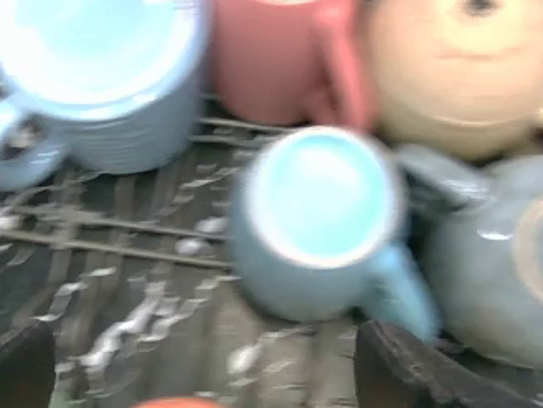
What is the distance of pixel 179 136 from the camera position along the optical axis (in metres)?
0.35

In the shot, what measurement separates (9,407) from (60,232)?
0.835 ft

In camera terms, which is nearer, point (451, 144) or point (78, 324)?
point (451, 144)

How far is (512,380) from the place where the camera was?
343mm

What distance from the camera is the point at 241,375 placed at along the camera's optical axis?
34.0 centimetres

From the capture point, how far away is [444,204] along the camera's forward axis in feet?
0.96

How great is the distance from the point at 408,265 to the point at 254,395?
0.12 m

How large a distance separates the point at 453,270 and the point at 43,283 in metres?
0.22

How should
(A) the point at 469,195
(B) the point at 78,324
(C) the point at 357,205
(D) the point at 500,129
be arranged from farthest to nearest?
(B) the point at 78,324, (D) the point at 500,129, (A) the point at 469,195, (C) the point at 357,205

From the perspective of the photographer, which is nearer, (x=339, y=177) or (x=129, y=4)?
(x=339, y=177)

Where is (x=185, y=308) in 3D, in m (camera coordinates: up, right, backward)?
(-0.057, -0.047, -0.352)

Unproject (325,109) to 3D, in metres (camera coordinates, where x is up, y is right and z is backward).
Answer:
(0.050, 0.029, -0.357)

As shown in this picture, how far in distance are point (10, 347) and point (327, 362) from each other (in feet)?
0.80

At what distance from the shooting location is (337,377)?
34.2 cm

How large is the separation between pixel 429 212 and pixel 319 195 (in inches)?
3.01

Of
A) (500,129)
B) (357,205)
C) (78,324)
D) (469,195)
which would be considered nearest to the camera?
(357,205)

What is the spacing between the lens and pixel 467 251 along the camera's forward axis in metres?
0.28

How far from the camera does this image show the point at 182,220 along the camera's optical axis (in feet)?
1.20

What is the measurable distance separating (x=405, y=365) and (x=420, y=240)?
0.22 m

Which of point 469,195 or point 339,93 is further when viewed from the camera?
point 339,93

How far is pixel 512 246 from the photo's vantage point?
267 millimetres

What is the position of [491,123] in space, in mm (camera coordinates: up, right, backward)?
(36, 98, -299)

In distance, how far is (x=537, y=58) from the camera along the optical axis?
0.29 meters
